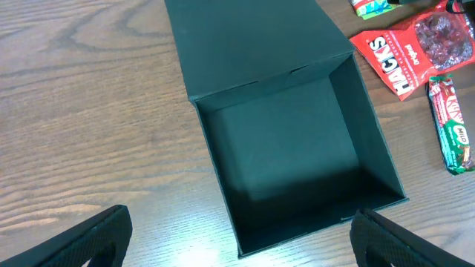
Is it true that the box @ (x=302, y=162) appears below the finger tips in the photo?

No.

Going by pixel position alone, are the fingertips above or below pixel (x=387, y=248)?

The fingertips appear above pixel (x=387, y=248) in the camera image.

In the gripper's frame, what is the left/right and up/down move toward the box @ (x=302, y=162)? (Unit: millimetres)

Shift 91 millimetres right and 117 millimetres down.

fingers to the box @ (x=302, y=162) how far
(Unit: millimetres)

It measures 267 millimetres.

